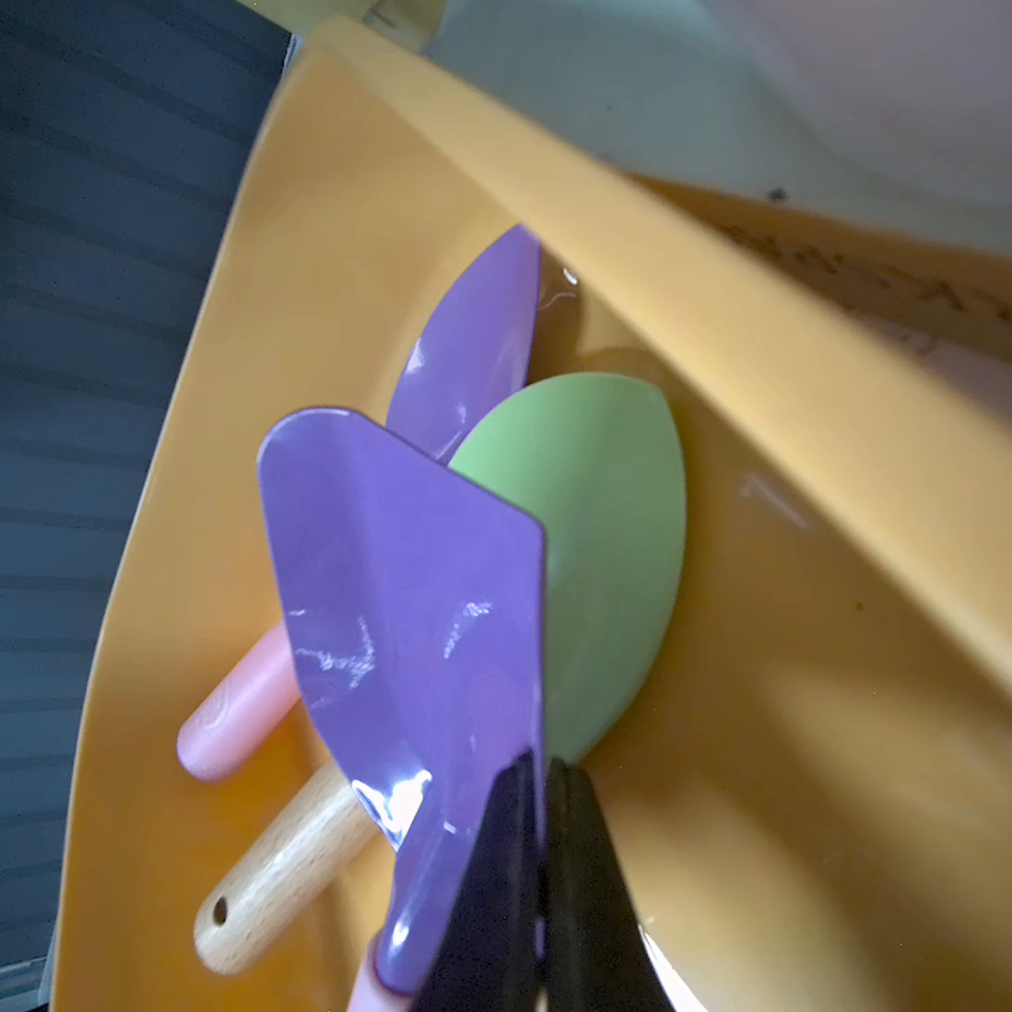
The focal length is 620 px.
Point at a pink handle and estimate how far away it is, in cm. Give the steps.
Position in the image: (253, 699)
Opposite edges: (221, 682), (273, 728)
Apparent size = √((273 − 221)² + (728 − 682)²) = 69 px
Actual size ≈ 2.3 cm
Distance from the camera = focal length × actual size ÷ apparent size = 620 × 2.3 ÷ 69 = 20.7 cm
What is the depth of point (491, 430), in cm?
14.1
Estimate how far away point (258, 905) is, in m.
0.167
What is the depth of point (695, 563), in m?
0.117
